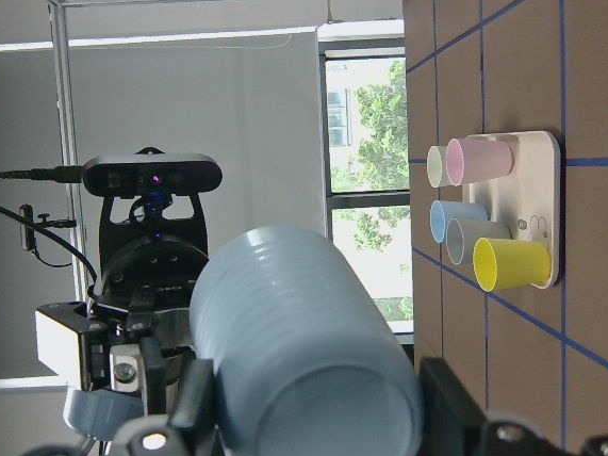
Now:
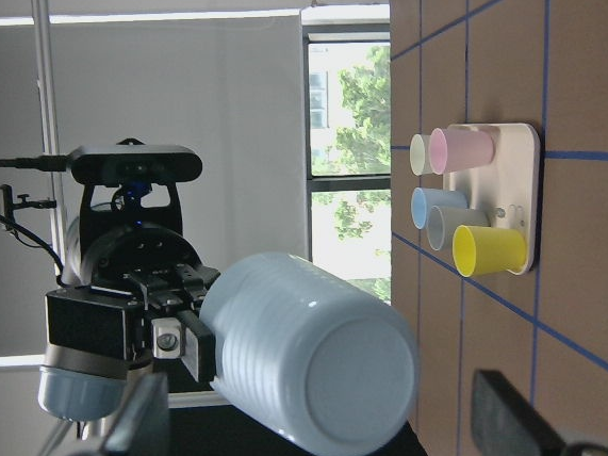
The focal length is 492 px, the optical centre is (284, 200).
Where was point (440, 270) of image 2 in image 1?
[462, 285]
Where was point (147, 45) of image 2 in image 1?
[165, 65]
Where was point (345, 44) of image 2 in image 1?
[362, 59]
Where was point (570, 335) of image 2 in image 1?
[599, 352]
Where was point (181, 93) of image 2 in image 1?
[199, 112]
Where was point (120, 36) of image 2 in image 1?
[139, 58]
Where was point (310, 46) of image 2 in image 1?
[327, 63]
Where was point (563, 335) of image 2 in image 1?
[593, 352]
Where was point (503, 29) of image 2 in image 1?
[518, 35]
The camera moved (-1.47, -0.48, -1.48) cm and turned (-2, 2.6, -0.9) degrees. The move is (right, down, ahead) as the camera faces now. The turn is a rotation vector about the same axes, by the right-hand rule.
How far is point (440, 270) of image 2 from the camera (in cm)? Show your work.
Same point in image 1: (462, 285)
Lens distortion: small
Corrected for the turn = (462, 285) rotated by (2, -2.6, 0.9) degrees = (435, 269)
Disparity in x = 435 - 440 = -5 px, too small to triangulate
Depth by eye ≈ 105.4 cm
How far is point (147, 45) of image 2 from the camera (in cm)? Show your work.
Same point in image 1: (165, 65)
Lens distortion: small
Corrected for the turn = (165, 65) rotated by (2, -2.6, 0.9) degrees = (142, 42)
Disparity in x = 142 - 147 = -5 px, too small to triangulate
Depth by eye ≈ 223.5 cm
